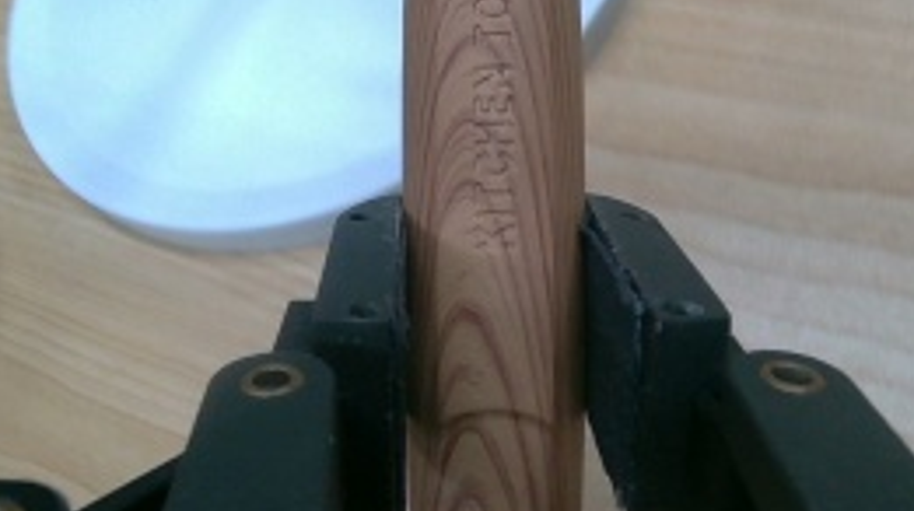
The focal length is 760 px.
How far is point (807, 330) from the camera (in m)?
0.152
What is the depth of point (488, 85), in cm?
9.2
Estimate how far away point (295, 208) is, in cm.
18.7
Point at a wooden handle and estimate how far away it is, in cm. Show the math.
Position in the image: (492, 173)
Edges: (404, 176), (583, 176)
Size in pixels = 583 - 404 = 179 px
Real size ~ 2.2 cm
Distance from the camera = focal length * real size / size in pixels = 760 * 2.2 / 179 = 9.3 cm
